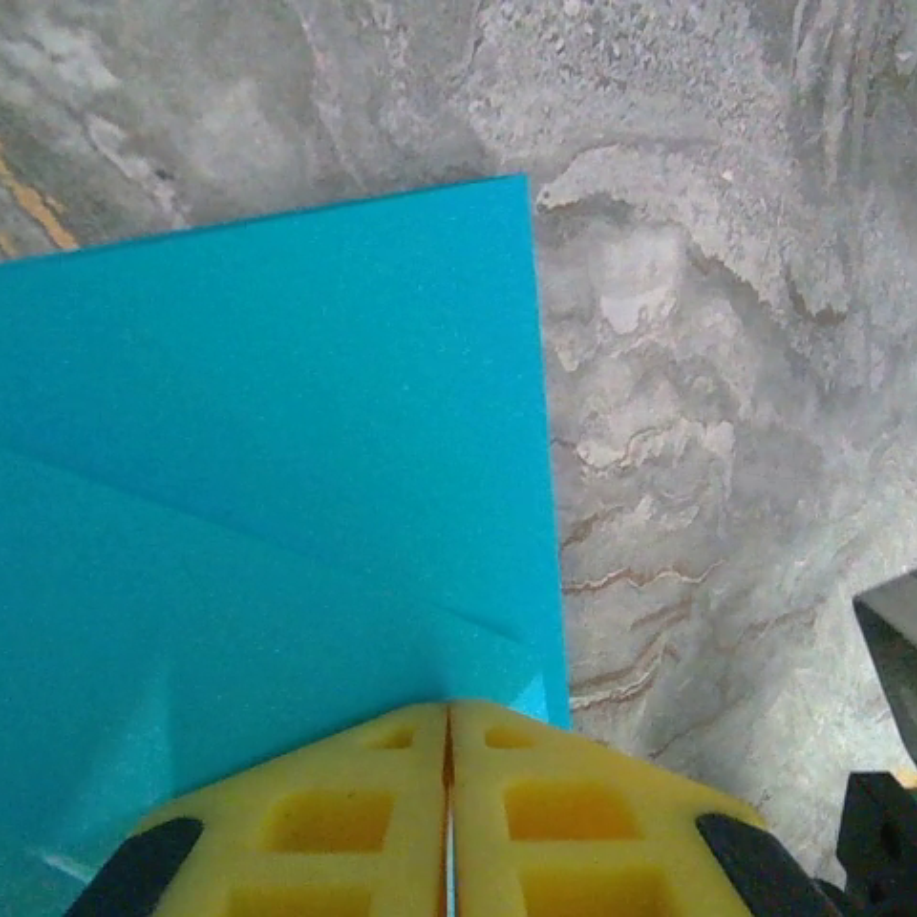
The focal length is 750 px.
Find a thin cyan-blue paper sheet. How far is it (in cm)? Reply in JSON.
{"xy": [180, 505], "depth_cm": 6.4}
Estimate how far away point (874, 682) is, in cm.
25.8
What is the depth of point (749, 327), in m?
0.142
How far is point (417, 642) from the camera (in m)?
0.086
